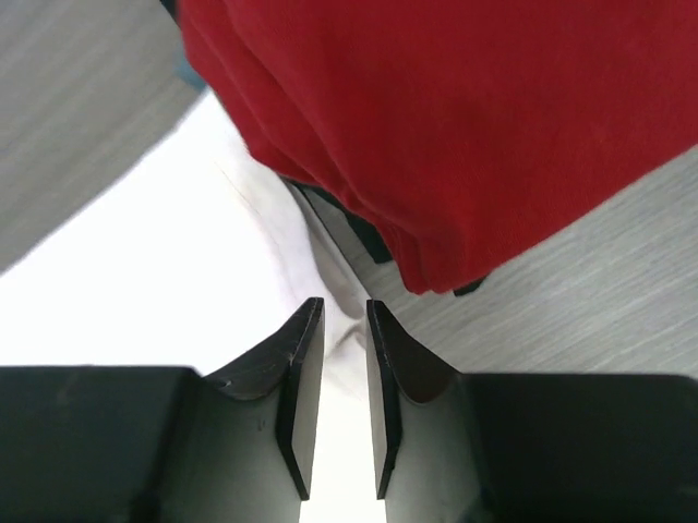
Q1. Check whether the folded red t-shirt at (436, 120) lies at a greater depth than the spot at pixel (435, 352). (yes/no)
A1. No

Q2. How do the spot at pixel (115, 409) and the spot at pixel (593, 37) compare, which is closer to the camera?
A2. The spot at pixel (115, 409)

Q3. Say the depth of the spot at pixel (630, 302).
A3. ~17.4 cm

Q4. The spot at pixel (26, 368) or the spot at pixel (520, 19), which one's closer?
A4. The spot at pixel (26, 368)

